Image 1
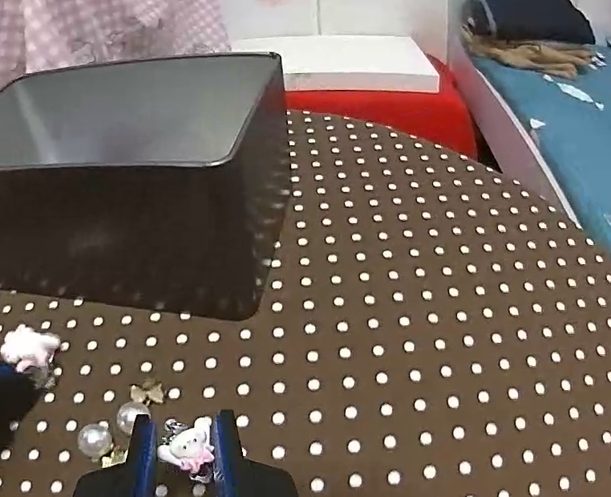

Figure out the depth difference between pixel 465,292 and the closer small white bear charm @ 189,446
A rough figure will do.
I'd say 8 cm.
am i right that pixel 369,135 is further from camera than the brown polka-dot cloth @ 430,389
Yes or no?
yes
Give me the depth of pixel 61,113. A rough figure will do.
18 cm from the camera.
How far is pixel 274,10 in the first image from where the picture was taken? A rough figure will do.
131 cm from the camera.
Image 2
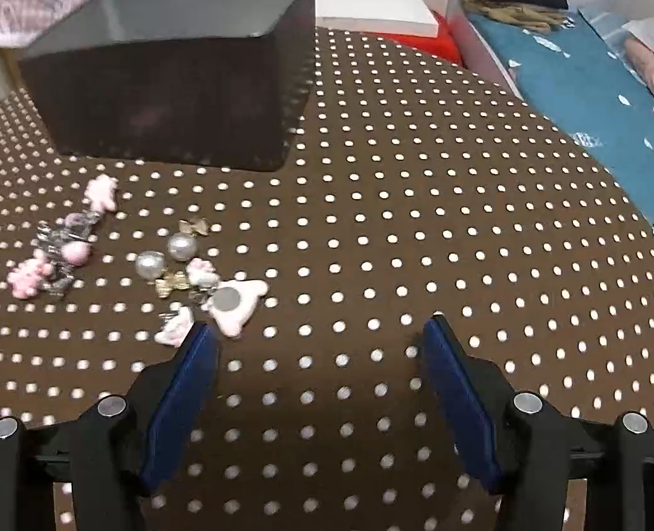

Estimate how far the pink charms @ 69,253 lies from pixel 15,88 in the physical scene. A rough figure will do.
It's about 98 cm.
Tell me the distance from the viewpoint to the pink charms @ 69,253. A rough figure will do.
The camera is 14 cm from the pink charms @ 69,253.
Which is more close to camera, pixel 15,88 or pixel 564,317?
Pixel 564,317.
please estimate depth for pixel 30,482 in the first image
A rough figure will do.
That's 13 cm.
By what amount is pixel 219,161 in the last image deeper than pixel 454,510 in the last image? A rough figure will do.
by 7 cm
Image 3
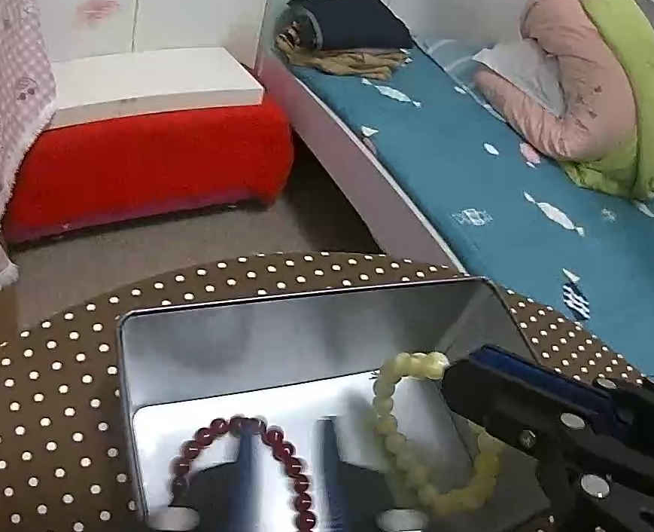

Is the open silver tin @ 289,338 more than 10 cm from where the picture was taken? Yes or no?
yes
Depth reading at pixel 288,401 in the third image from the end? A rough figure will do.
About 16 cm from the camera.
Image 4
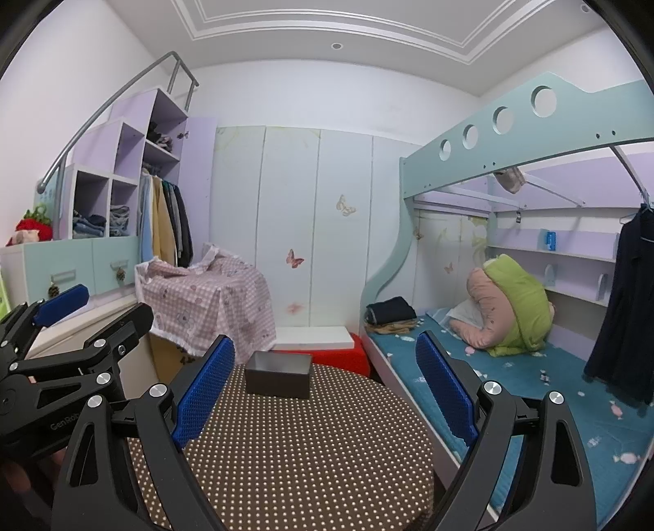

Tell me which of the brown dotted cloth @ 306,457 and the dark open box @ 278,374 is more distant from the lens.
That would be the dark open box.
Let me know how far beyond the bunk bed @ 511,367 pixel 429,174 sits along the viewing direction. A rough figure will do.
Around 33 cm, I think.
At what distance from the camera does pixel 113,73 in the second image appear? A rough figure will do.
The camera is 14 cm from pixel 113,73 in the second image.
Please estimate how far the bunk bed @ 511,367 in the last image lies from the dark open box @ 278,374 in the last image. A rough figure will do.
About 125 cm apart.
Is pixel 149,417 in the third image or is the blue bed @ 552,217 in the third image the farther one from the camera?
The blue bed @ 552,217 in the third image is further.
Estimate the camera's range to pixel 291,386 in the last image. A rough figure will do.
Looks like 50 cm.
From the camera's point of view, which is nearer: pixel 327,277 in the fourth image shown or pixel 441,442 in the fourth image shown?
Closer: pixel 441,442 in the fourth image shown
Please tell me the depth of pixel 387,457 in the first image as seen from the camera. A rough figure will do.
14 cm.
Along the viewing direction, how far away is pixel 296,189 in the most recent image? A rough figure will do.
That's 172 cm.
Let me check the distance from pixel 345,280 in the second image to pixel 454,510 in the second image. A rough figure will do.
Estimated: 9 cm.
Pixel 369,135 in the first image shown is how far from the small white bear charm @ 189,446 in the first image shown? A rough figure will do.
Around 21 cm.
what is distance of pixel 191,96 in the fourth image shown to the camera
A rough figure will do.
It's 143 cm away.
